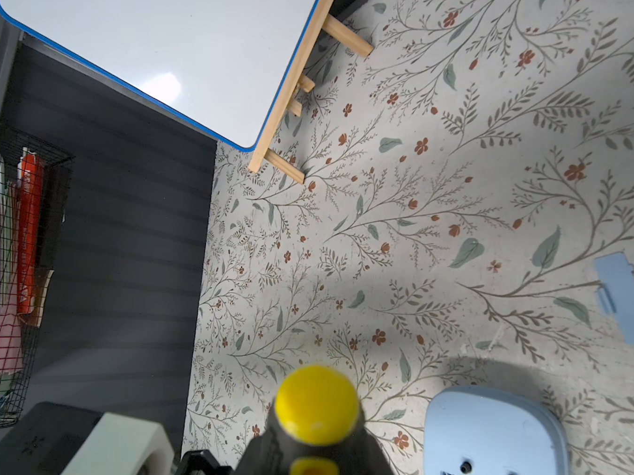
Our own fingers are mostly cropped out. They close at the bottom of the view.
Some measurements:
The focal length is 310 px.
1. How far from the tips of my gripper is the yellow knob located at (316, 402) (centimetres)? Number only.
3.6
